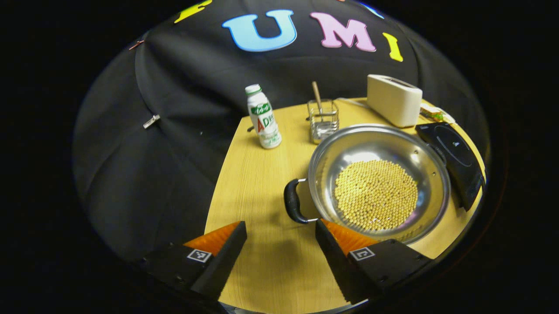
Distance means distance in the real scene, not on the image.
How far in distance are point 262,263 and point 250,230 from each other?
0.074 m

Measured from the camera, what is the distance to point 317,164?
23.3cm

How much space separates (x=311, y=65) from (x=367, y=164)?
1.934 feet

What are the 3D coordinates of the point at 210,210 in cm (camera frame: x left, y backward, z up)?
(15.3, -27.1, -13.0)

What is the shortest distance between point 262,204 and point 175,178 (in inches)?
21.79

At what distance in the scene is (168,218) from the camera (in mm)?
413

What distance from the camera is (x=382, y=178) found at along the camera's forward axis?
0.765ft

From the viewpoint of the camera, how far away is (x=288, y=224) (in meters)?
0.221

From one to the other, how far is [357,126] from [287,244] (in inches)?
12.01

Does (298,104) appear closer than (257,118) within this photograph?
No

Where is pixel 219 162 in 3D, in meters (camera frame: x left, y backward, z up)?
(0.362, -0.798, -0.019)

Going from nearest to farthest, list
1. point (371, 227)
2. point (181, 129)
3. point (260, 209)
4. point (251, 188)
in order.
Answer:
1. point (371, 227)
2. point (260, 209)
3. point (251, 188)
4. point (181, 129)

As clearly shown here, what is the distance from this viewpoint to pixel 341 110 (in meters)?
0.505

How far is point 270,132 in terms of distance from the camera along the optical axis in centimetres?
36.9

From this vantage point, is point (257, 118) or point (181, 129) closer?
point (257, 118)

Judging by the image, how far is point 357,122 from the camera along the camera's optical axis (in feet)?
1.356

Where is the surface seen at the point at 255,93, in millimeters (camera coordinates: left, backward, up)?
(55, -301, 186)

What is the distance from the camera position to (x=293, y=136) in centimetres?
43.1

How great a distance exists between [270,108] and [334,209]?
303 millimetres

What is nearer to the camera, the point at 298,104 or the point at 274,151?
the point at 274,151

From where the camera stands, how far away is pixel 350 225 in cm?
18.5

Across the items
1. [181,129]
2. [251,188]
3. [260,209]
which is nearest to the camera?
[260,209]

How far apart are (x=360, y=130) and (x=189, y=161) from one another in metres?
0.806
